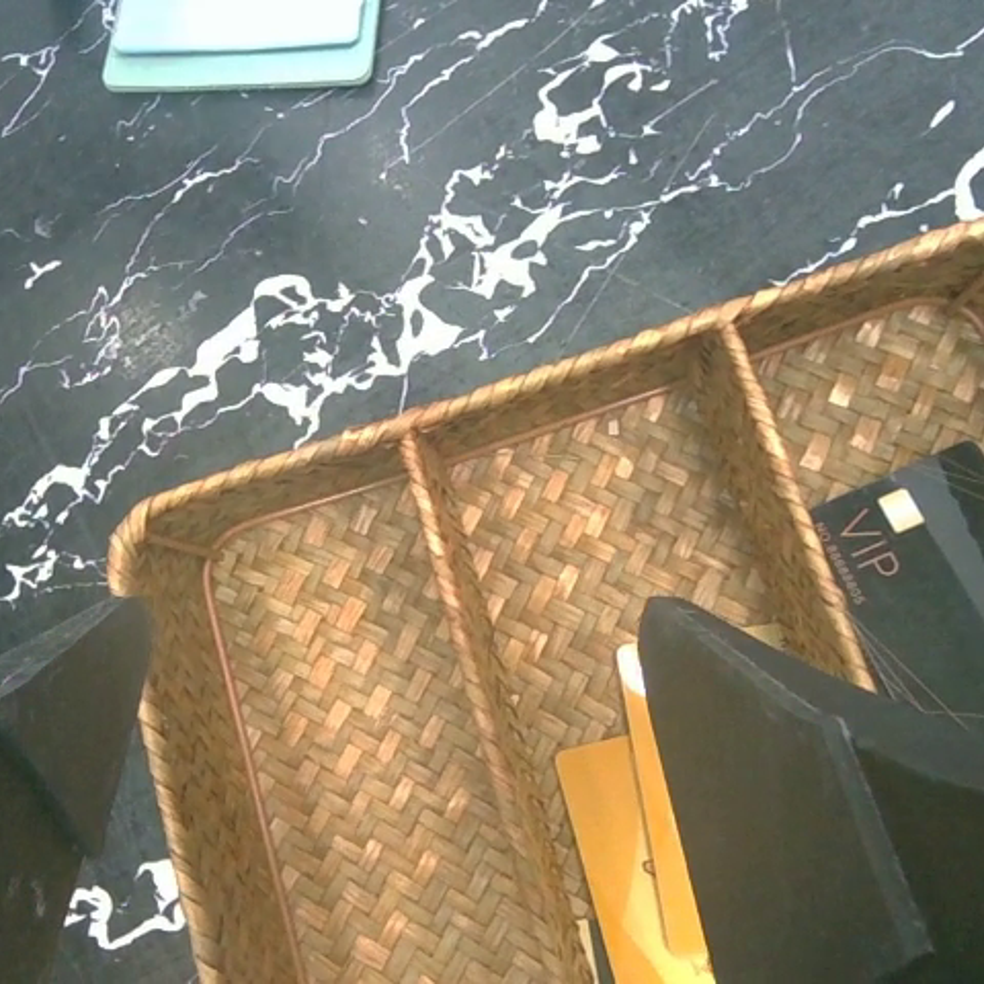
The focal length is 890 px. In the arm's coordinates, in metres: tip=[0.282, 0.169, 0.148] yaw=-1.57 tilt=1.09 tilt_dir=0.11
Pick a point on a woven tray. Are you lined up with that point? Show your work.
Woven tray: at (398, 579)
Spot straight below the gripper: (457, 641)
Error right in the image ≈ -0.019 m
Error up in the image ≈ 0.020 m
Image right, in the arm's axes = (cos(yaw), sin(yaw)) = (cos(-1.57), sin(-1.57)) = (0.001, -1.000)
Image up, in the arm's axes = (-sin(yaw), cos(yaw)) = (1.000, 0.001)
Move = error right × image right + error up × image up = -0.019 × (0.001, -1.000) + 0.020 × (1.000, 0.001) = (0.020, 0.019) m
Goal = tip + move = (0.282, 0.169) + (0.020, 0.019) = (0.302, 0.188) m
Length of the move = √(0.020² + 0.019²) = 0.028 m
Lined up (within 0.02 m)? 0.028 ≥ 0.02, so no
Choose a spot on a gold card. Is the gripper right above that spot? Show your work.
Gold card: at (597, 773)
Spot straight below the gripper: (457, 641)
Error right in the image ≈ 0.040 m
Error up in the image ≈ -0.039 m
Image right, in the arm's axes = (cos(yaw), sin(yaw)) = (cos(-1.57), sin(-1.57)) = (0.001, -1.000)
Image up, in the arm's axes = (-sin(yaw), cos(yaw)) = (1.000, 0.001)
Move = error right × image right + error up × image up = 0.040 × (0.001, -1.000) + (-0.039) × (1.000, 0.001) = (-0.039, -0.040) m
Goal = tip + move = (0.282, 0.169) + (-0.039, -0.040) = (0.243, 0.129) m
Length of the move = √((-0.039)² + (-0.040)²) = 0.056 m
Lined up (within 0.02 m)? 0.056 ≥ 0.02, so no
